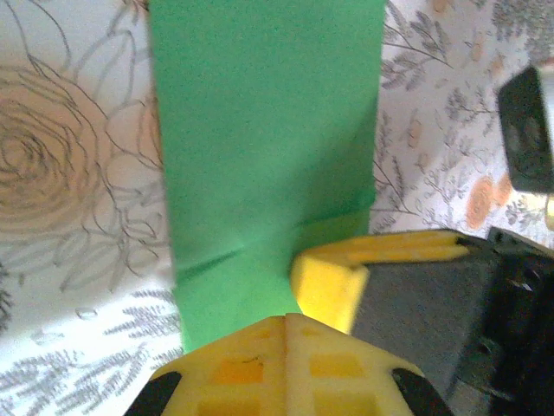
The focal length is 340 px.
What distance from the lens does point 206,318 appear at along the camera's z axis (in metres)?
0.12

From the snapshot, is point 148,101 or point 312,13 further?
point 312,13

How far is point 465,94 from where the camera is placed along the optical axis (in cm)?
19.3

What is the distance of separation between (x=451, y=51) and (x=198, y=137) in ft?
0.48

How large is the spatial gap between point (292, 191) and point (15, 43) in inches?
3.55

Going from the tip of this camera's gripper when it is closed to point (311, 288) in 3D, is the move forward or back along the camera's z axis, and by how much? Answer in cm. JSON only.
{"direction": "forward", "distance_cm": 3.2}

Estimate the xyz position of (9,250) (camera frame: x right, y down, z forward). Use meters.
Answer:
(-0.066, 0.010, 0.082)

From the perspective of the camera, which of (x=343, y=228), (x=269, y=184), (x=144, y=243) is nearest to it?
(x=144, y=243)

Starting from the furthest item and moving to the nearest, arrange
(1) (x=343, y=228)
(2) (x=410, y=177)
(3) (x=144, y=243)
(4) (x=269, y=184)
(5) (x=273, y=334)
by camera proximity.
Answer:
(2) (x=410, y=177), (1) (x=343, y=228), (4) (x=269, y=184), (3) (x=144, y=243), (5) (x=273, y=334)

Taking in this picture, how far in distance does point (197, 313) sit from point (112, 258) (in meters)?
0.04

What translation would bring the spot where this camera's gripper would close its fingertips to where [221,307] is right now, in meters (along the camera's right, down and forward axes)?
(-0.023, 0.002, 0.030)

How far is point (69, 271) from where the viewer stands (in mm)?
91

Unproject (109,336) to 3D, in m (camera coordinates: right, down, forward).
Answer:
(-0.052, 0.039, 0.102)

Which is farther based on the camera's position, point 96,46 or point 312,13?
point 312,13

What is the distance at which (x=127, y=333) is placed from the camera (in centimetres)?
10.5

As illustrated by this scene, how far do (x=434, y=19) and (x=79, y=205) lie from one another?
17.1cm

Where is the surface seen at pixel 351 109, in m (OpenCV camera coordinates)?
(0.030, -0.041, 0.140)

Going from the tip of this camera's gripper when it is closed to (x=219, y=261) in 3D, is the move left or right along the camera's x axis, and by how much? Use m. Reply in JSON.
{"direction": "left", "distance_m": 0.023}

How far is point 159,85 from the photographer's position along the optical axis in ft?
0.31

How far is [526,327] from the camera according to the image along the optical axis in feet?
0.32

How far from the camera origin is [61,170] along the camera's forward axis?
84mm

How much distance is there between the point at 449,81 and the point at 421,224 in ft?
0.26

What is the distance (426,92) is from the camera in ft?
0.56

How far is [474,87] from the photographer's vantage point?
197 millimetres

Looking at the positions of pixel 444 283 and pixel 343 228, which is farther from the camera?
pixel 343 228

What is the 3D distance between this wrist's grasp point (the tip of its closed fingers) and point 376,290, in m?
0.03

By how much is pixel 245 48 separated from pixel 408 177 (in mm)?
111
